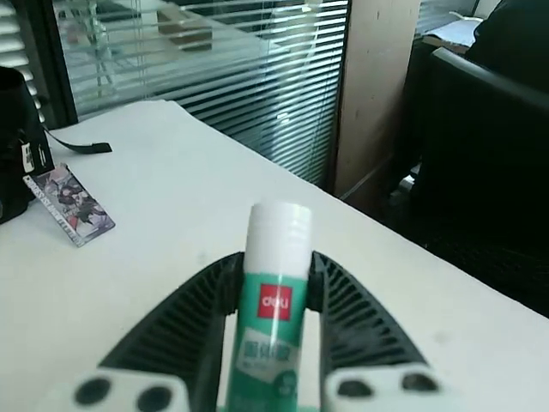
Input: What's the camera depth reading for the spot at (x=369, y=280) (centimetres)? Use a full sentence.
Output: The spot at (x=369, y=280) lies at roughly 43.8 centimetres from the camera.
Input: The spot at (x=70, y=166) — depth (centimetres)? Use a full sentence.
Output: The depth of the spot at (x=70, y=166) is 52.3 centimetres.
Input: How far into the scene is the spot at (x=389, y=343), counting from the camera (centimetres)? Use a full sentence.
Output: The spot at (x=389, y=343) has a depth from the camera of 9.1 centimetres.
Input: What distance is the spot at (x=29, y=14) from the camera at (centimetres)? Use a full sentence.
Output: The camera sees the spot at (x=29, y=14) at a depth of 52.7 centimetres.
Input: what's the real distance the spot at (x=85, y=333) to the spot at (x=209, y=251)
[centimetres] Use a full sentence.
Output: In the real scene, the spot at (x=85, y=333) and the spot at (x=209, y=251) are separated by 14.7 centimetres, point to point.
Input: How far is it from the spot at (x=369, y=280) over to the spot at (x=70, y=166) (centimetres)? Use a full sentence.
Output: From the spot at (x=369, y=280) to the spot at (x=70, y=166) it is 41.6 centimetres.
